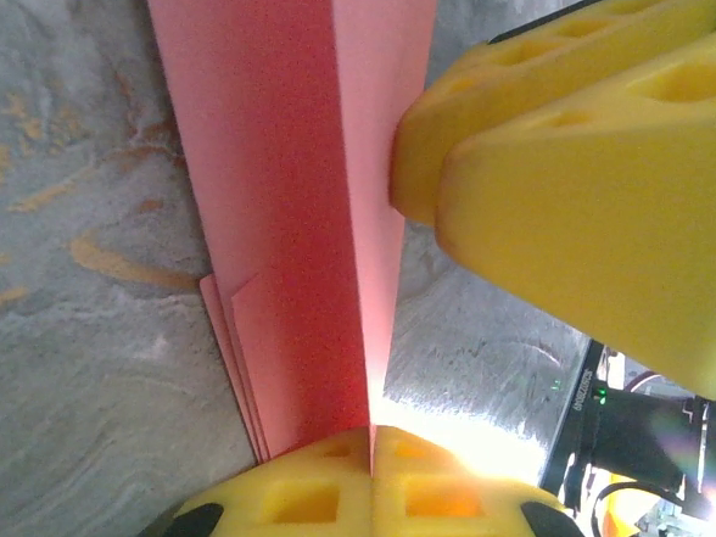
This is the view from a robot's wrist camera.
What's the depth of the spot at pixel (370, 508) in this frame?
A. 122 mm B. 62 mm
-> B. 62 mm
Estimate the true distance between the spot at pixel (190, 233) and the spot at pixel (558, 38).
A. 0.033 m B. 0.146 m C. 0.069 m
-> C. 0.069 m
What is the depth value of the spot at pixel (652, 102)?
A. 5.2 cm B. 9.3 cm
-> A. 5.2 cm
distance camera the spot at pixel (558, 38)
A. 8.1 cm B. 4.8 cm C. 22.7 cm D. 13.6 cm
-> A. 8.1 cm
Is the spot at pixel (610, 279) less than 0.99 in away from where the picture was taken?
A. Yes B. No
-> B. No
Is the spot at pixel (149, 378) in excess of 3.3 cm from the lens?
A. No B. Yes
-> B. Yes
